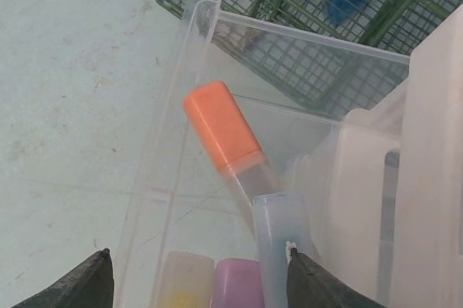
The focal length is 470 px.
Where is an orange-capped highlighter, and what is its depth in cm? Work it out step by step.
Position in the image: (211, 108)
Edges: (215, 164), (257, 141)
Size in the image = √((257 − 215)² + (164 − 141)²) = 48 px
Real size ≈ 2.3 cm
Depth = focal length × real size / size in the image = 470 × 2.3 / 48 = 22.5 cm
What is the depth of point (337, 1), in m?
0.405
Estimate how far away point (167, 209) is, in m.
0.366
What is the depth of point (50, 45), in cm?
38.5
